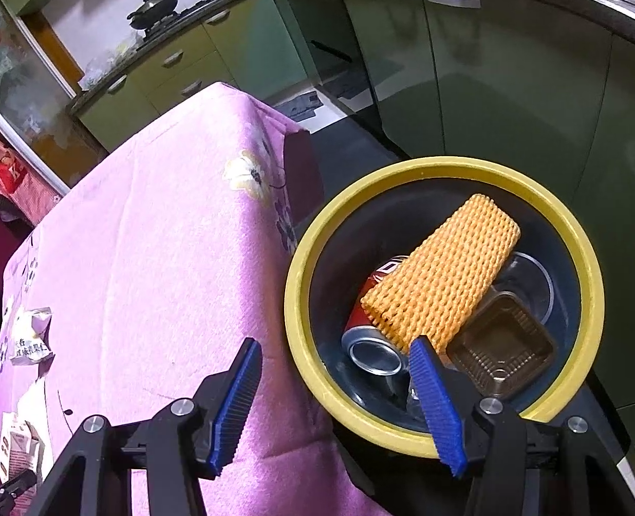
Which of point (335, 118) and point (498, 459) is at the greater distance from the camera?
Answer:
point (335, 118)
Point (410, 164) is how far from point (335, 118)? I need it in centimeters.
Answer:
140.1
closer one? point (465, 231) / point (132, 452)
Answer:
point (132, 452)
